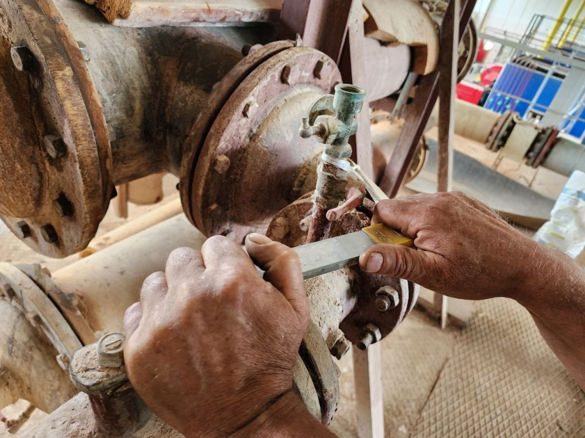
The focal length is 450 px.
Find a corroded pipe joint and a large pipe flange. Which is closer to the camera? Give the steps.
Corroded pipe joint: at (345, 117), depth ≈ 47.3 cm
Large pipe flange: at (260, 145), depth ≈ 60.4 cm
Comparison: 47.3 < 60.4
Closer to the camera: corroded pipe joint
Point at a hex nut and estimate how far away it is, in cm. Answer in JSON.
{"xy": [111, 350], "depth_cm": 32.8}
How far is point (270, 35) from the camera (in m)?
0.73
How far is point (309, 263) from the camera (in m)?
0.41
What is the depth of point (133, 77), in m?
0.56
